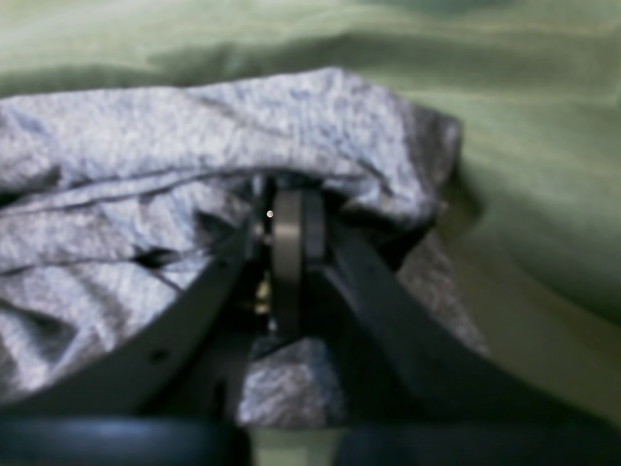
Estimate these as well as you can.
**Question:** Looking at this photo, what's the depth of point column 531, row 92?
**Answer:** 128 millimetres.

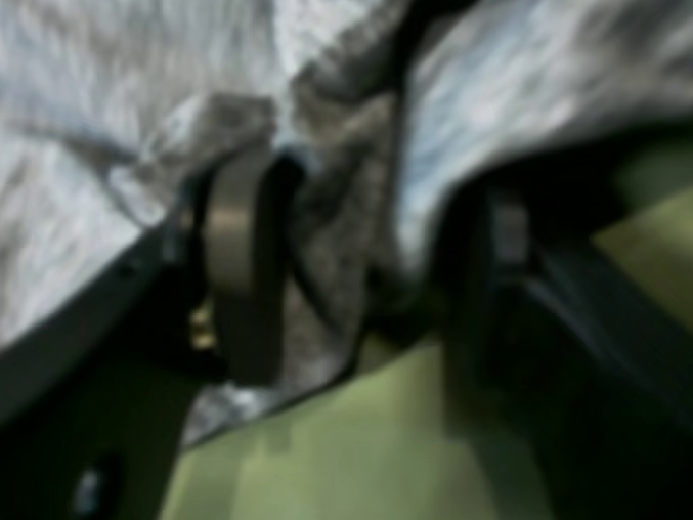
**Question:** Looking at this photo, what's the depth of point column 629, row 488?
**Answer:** 65 millimetres.

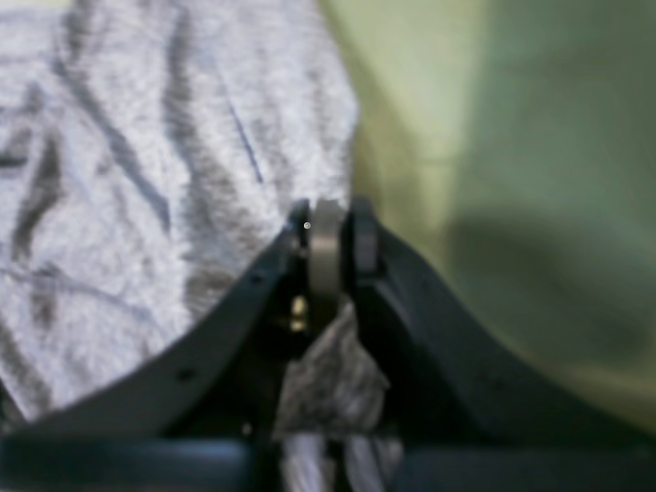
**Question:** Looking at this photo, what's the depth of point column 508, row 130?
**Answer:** 151 millimetres.

